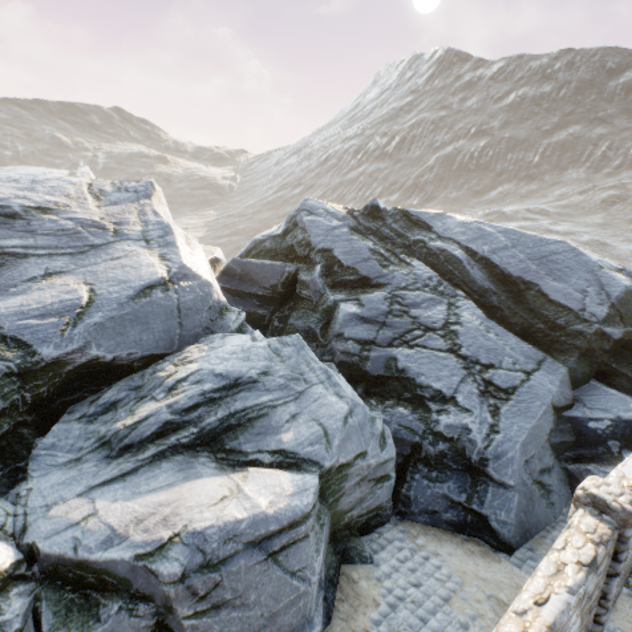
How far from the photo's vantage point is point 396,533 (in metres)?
9.81

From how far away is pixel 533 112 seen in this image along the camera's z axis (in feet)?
258

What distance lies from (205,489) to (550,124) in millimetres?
89099

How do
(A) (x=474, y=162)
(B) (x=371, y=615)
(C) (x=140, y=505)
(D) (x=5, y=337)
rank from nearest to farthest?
(C) (x=140, y=505), (B) (x=371, y=615), (D) (x=5, y=337), (A) (x=474, y=162)

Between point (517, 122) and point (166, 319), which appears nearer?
point (166, 319)

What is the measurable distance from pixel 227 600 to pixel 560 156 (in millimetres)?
82798

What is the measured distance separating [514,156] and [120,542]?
83400 mm

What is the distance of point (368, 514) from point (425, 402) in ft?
9.93

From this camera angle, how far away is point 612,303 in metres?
13.7

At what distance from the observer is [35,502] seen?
719 cm

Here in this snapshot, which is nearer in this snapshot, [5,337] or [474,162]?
[5,337]

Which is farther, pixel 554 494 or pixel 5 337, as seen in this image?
pixel 554 494

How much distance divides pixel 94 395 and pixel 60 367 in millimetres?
1252

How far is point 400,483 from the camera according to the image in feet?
34.4

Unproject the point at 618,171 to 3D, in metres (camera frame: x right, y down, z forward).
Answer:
(45.43, -21.89, 65.08)

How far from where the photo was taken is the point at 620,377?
1282 centimetres

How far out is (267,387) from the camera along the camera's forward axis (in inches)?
370

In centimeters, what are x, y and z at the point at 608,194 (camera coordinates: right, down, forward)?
(3862, -1621, 5719)

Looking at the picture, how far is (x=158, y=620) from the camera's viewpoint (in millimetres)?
5984

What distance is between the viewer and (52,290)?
10172 mm

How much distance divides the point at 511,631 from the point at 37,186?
53.7ft

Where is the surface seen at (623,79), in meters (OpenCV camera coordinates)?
(54.36, -42.19, 75.68)

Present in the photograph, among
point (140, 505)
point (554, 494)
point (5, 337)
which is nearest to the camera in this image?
point (140, 505)
